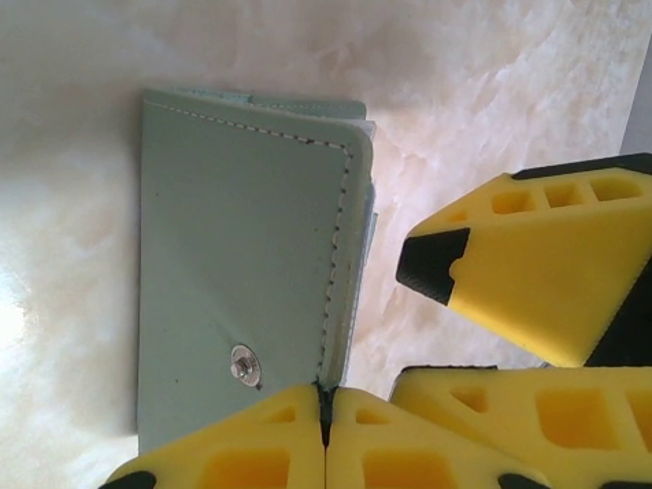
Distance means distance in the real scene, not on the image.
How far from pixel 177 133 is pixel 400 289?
0.168m

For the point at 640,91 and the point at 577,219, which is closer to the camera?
the point at 577,219

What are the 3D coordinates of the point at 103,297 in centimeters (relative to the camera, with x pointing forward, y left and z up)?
(13.9, 5.7, -1.4)

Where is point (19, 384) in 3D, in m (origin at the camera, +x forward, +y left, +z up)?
(0.129, 0.073, -0.033)

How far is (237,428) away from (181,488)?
0.049 ft

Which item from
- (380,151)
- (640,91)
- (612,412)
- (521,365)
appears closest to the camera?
(612,412)

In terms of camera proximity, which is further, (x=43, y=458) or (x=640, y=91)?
(x=640, y=91)

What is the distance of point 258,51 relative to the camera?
0.151 m

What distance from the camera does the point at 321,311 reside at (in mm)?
90

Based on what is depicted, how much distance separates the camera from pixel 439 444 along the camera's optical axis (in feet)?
0.235

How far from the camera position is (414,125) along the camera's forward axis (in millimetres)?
224

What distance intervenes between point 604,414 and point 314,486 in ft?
0.152

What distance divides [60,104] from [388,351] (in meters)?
0.198

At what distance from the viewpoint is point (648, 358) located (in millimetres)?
143

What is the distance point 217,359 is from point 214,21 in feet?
0.279

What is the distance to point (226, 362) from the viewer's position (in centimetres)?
11.6

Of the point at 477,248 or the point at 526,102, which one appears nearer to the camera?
the point at 477,248

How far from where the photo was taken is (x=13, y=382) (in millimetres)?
128

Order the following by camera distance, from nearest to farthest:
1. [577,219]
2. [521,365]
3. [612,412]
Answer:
[612,412], [577,219], [521,365]

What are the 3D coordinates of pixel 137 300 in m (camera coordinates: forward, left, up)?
(0.147, 0.051, -0.015)

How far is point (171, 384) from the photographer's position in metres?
0.138

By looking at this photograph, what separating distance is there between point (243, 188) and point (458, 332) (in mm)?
263

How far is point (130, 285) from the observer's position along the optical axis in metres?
0.144
